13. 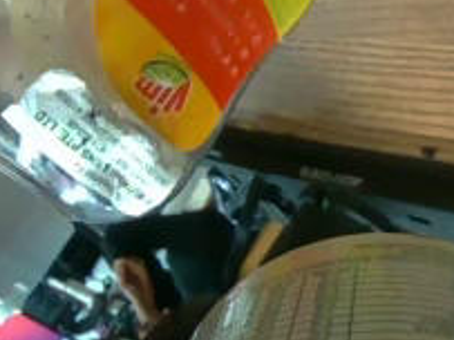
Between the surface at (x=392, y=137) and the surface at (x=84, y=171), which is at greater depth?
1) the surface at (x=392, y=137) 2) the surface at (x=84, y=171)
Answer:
1
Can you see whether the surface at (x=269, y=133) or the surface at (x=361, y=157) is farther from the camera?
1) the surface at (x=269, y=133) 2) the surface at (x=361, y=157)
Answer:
1
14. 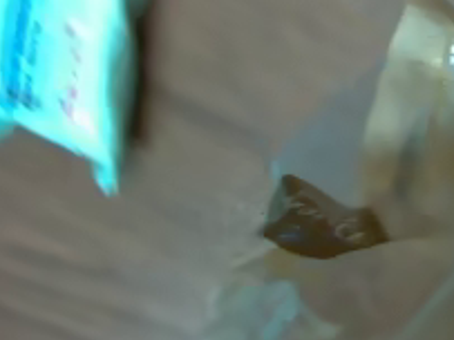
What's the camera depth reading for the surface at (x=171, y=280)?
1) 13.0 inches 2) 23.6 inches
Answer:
1
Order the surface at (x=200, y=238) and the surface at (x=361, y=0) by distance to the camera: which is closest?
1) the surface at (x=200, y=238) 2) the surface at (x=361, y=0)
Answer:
2
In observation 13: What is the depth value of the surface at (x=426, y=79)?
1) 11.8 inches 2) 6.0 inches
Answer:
1
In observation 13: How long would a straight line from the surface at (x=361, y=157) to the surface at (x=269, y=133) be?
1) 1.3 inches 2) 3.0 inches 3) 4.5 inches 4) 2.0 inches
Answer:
2
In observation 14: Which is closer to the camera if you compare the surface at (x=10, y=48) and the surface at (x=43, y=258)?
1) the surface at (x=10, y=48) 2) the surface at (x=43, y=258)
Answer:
1
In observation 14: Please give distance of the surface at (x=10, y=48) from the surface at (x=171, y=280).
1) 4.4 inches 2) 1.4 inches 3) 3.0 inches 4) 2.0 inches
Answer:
1
